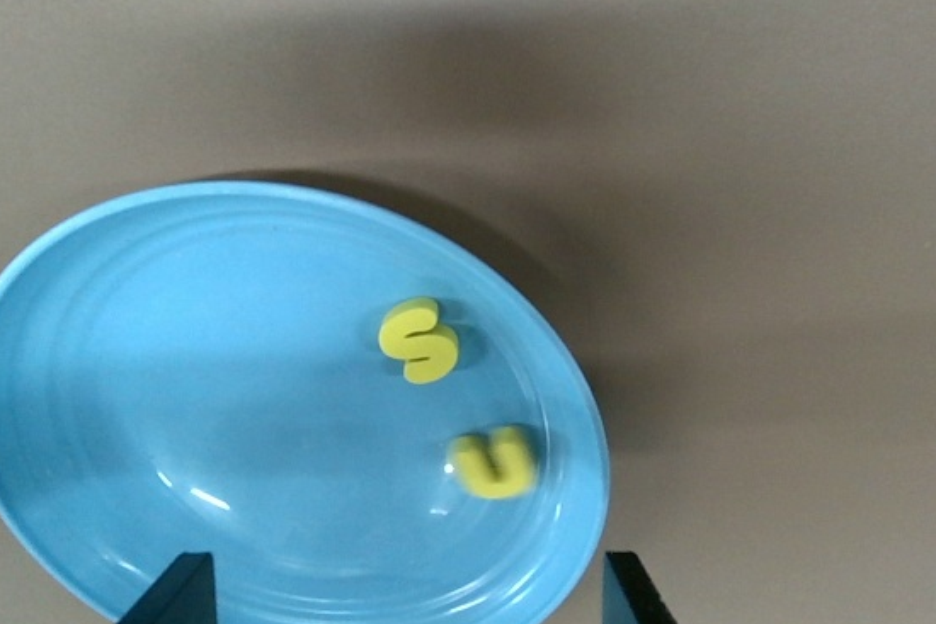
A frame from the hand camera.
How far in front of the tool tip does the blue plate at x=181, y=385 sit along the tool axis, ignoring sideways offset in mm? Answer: 48 mm
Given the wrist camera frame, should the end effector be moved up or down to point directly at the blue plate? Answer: up
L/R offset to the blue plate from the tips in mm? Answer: left: 76 mm
